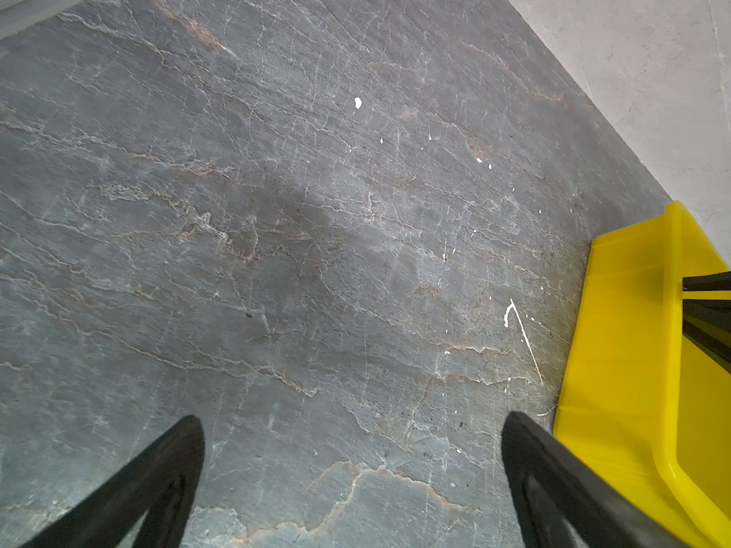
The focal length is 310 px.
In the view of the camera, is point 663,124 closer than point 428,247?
No

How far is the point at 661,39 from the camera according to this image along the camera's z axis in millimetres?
393

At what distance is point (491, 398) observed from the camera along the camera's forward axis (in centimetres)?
23.3

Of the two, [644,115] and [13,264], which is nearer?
[13,264]

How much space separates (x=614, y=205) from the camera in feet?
1.31

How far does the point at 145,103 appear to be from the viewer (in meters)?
0.17

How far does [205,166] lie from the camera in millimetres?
177

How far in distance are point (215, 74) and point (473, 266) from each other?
0.752 feet

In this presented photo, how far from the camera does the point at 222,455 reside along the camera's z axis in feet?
0.49

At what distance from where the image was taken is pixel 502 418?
0.768 feet

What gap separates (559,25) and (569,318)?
37.7 cm

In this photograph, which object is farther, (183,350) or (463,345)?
(463,345)

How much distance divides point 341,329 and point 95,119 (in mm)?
174

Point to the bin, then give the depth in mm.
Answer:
(619, 332), 261 mm

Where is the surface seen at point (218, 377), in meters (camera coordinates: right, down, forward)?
(-0.076, 0.050, 0.156)

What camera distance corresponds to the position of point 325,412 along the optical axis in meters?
0.18

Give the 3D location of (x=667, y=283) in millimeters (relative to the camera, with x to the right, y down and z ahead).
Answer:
(238, 7, 251)

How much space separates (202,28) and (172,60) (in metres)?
0.04
